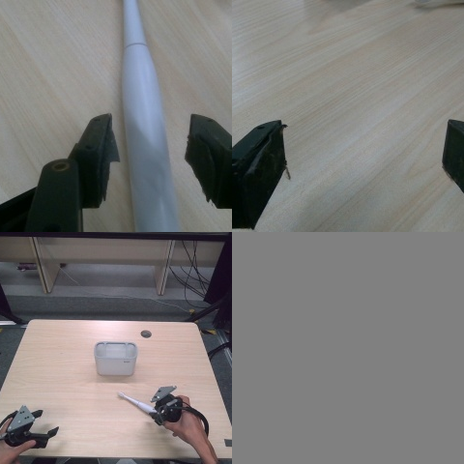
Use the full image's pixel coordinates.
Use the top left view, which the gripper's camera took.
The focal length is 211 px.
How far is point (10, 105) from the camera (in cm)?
13.6
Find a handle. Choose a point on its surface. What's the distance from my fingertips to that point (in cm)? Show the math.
Where the fingertips would meet: pixel (147, 128), depth ≈ 11.2 cm
Handle: pixel (142, 91), depth ≈ 13.4 cm
Forward = object depth − fingertip depth = 13.4 − 11.2 = 2.2 cm
Right of the fingertips ≈ -0.2 cm
Down from the fingertips ≈ -2.2 cm
Distance = √(forward² + right² + down²) = √(2.2² + (-0.2)² + (-2.2)²) = 3.1 cm
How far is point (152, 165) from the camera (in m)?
0.124
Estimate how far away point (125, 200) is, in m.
0.135
